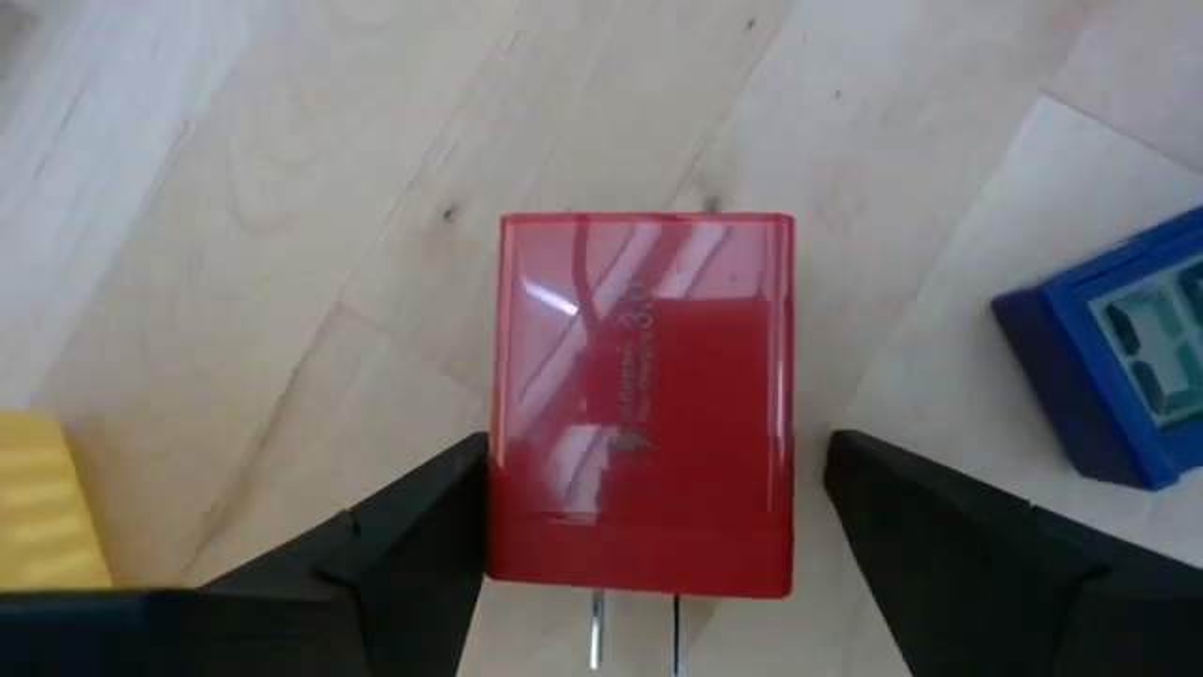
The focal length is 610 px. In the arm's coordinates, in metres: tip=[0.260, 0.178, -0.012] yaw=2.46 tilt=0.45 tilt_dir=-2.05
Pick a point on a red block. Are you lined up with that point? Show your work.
Red block: at (640, 403)
Going straight down, the gripper lands at: (662, 451)
Offset right in the image ≈ -0.003 m
Offset up in the image ≈ 0.010 m
Image right, in the arm's axes = (cos(yaw), sin(yaw)) = (cos(2.46), sin(2.46)) = (-0.777, 0.630)
Image up, in the arm's axes = (-sin(yaw), cos(yaw)) = (-0.630, -0.777)
Move = offset right × image right + offset up × image up = -0.003 × (-0.777, 0.630) + 0.010 × (-0.630, -0.777) = (-0.004, -0.010) m
Goal = tip + move = (0.260, 0.178) + (-0.004, -0.010) = (0.256, 0.168) m
Distance to move = √((-0.004)² + (-0.010)²) = 0.011 m
Lined up (within 0.02 m)? 0.011 < 0.02, so yes
